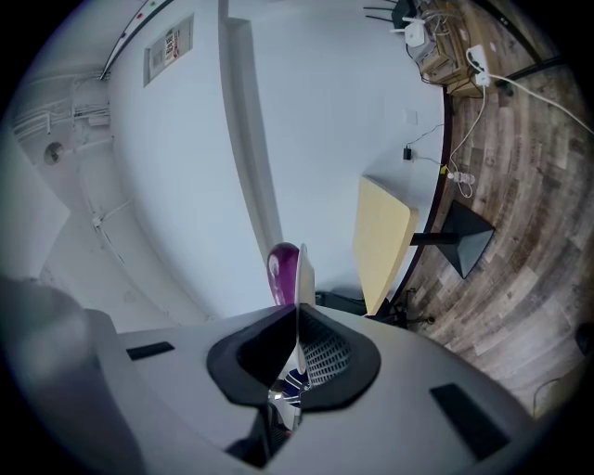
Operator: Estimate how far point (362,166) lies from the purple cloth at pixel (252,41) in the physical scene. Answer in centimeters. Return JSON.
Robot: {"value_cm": null}
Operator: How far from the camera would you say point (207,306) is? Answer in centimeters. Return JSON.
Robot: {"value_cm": 197.4}
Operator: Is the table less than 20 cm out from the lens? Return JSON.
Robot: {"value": false}
